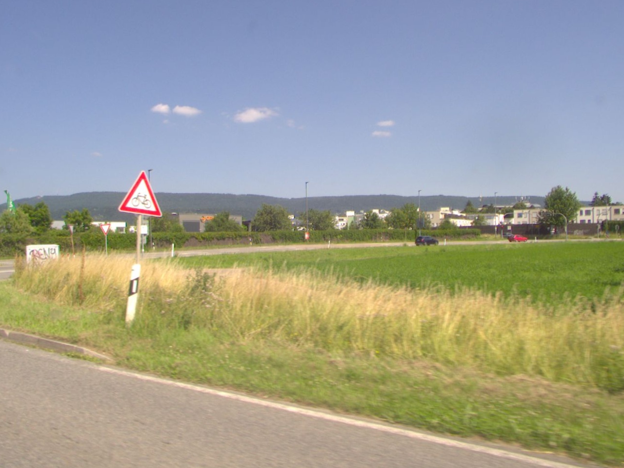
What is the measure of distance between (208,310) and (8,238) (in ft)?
169

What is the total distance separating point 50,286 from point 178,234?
54600mm

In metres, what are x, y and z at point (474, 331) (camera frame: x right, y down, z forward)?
(2.26, 1.31, 6.73)

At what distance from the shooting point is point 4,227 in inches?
2155

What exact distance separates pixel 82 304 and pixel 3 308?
1539 millimetres

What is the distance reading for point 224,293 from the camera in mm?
9625

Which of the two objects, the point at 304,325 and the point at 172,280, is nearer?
the point at 304,325

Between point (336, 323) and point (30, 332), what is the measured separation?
4.91 metres

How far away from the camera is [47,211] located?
74731 mm

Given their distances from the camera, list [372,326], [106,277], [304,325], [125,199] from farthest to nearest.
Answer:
[106,277] > [125,199] > [304,325] > [372,326]

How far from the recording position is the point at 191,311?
7958 mm

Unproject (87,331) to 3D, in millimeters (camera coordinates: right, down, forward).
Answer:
(-3401, 1420, 7119)

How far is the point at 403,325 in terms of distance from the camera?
7480 mm

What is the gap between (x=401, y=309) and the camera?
8315 millimetres

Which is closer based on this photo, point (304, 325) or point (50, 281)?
point (304, 325)

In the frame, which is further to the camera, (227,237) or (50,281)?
(227,237)

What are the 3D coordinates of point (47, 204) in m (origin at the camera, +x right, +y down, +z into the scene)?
(-42.42, -4.52, 75.43)

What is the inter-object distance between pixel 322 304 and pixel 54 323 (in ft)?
15.6

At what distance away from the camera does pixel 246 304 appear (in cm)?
837

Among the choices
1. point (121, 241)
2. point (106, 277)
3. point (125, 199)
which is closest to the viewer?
point (125, 199)

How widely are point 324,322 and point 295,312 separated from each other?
49 cm

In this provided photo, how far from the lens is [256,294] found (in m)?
9.39

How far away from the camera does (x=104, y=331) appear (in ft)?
23.1
